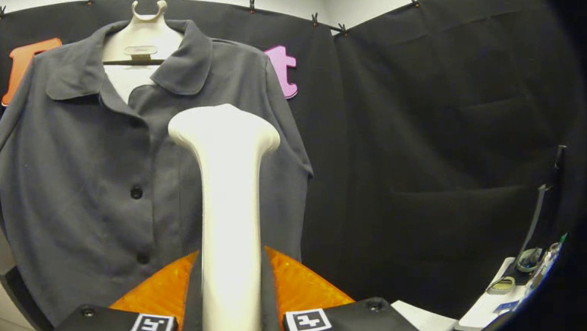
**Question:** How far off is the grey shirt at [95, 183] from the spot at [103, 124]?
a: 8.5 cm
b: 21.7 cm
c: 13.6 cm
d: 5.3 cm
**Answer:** a: 8.5 cm

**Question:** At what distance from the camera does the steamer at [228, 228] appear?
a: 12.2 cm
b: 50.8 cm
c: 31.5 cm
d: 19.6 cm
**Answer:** a: 12.2 cm

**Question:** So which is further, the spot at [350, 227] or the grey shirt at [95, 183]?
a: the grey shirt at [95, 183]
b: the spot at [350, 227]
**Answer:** b: the spot at [350, 227]

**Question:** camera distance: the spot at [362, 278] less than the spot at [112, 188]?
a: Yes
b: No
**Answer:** b: No

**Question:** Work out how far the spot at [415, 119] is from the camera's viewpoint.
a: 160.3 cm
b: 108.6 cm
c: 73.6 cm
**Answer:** b: 108.6 cm

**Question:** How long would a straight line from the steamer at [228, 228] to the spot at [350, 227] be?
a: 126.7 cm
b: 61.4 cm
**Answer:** a: 126.7 cm

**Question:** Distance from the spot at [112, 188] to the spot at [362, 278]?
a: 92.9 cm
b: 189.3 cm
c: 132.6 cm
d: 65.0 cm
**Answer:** c: 132.6 cm

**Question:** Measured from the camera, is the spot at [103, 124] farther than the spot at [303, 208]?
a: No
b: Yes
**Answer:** a: No

